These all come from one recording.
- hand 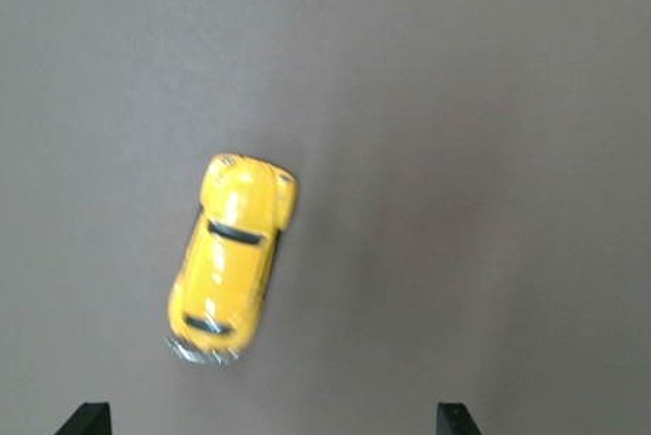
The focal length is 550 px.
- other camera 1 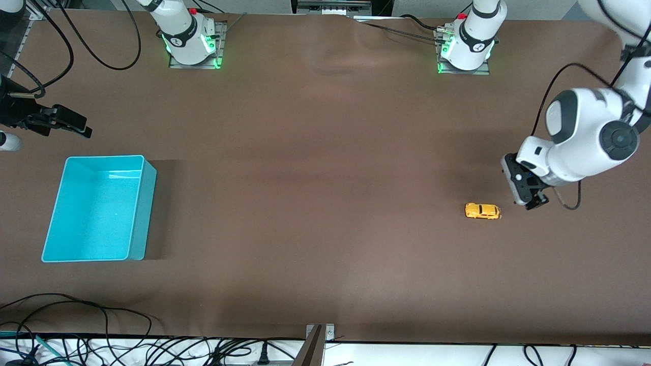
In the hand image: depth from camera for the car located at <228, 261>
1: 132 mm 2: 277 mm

2: 277 mm

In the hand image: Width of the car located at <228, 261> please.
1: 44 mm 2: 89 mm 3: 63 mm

1: 44 mm

